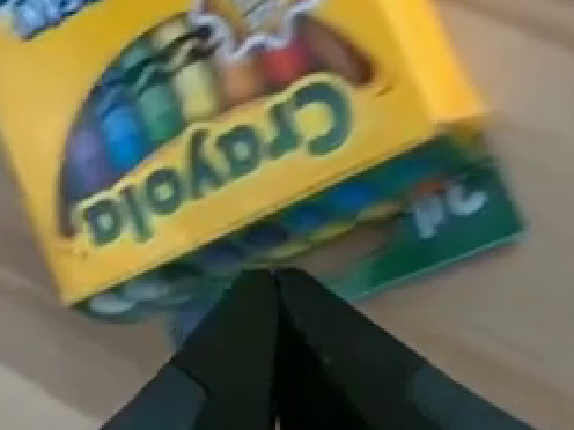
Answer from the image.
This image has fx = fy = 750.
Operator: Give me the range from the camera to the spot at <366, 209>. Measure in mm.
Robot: Approx. 118 millimetres.
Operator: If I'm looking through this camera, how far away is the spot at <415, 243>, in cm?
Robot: Approx. 12.6 centimetres.
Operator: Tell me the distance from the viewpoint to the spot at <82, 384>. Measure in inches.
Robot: Approx. 6.3 inches.
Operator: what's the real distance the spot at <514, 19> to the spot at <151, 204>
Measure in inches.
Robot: Approx. 2.5 inches.
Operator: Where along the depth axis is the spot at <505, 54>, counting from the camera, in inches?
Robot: Approx. 4.7 inches.
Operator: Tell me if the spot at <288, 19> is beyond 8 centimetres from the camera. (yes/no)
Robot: Yes.
